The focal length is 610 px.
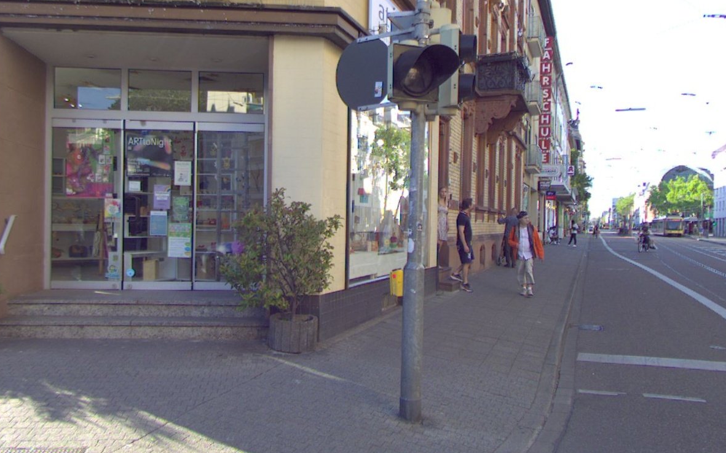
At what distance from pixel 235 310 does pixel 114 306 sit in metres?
1.35

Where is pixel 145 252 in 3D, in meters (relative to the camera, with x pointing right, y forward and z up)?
(-3.11, 8.47, -0.36)

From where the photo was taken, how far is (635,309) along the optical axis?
11725 mm

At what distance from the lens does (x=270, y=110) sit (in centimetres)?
649

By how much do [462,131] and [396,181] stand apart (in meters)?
4.05

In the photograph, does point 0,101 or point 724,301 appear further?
point 724,301

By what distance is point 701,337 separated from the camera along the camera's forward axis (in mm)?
8907

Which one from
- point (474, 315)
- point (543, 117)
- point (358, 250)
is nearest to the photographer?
point (358, 250)

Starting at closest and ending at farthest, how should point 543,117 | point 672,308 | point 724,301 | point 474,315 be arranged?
point 474,315 → point 672,308 → point 724,301 → point 543,117

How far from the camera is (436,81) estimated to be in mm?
4350

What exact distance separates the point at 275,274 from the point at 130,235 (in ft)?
8.89

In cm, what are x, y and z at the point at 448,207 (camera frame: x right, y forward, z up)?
(170, 1250, 37)

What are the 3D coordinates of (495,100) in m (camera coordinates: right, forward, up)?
(3.39, 16.18, 3.15)

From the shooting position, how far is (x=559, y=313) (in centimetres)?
1022

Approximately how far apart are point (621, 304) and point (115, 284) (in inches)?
382

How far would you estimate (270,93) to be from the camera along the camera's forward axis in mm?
6483

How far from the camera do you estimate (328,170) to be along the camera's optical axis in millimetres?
6764

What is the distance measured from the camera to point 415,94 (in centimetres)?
436

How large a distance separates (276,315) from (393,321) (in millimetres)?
2172

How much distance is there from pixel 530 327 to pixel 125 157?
584 centimetres

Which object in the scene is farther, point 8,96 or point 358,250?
point 358,250

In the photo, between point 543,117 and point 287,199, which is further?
point 543,117

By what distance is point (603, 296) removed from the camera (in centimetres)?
1389
